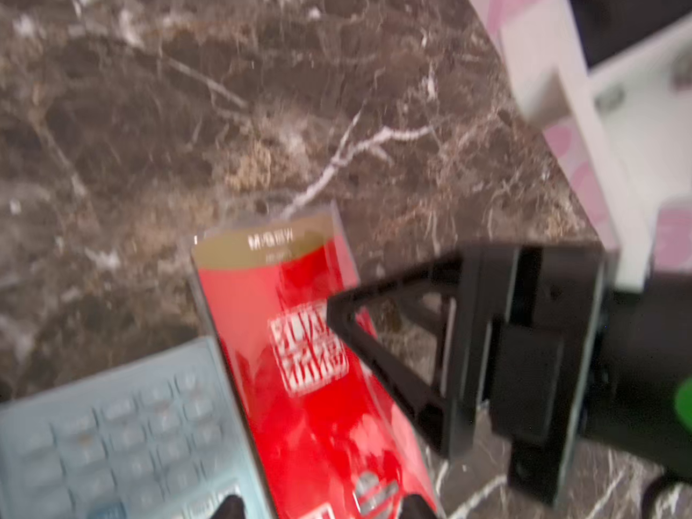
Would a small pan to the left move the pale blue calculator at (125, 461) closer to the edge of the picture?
no

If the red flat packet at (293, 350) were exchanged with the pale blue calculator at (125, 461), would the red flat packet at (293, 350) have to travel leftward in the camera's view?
yes

